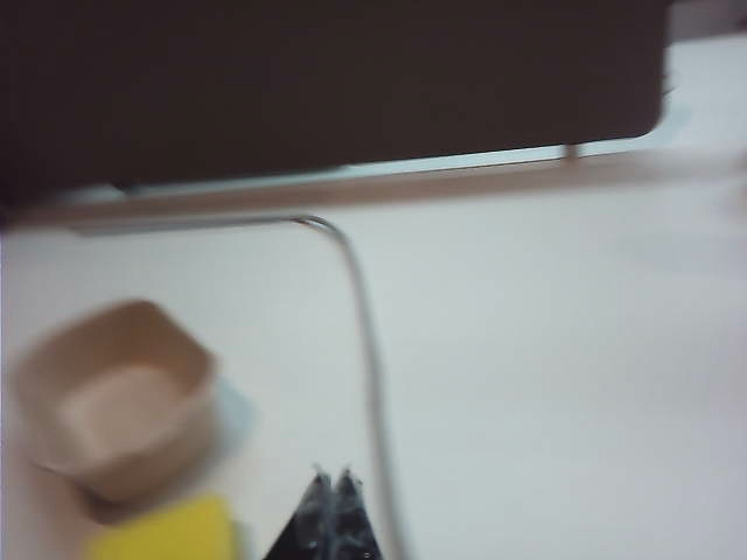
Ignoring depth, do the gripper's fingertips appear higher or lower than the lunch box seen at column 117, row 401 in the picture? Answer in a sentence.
In the picture, the gripper's fingertips appear lower than the lunch box seen at column 117, row 401.
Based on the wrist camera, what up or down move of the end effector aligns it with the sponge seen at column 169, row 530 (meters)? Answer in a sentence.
That's 0.159 metres down, gripper frame.
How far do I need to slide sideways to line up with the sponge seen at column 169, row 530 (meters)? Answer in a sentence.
I'd say 0.096 metres to the left.
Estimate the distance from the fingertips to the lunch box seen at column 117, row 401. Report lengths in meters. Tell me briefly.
0.375 metres, roughly.
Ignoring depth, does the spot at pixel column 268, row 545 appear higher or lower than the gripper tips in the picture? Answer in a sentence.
In the picture, the spot at pixel column 268, row 545 appears lower than the gripper tips.
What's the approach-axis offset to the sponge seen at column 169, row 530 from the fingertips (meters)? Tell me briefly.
Still 0.094 metres.
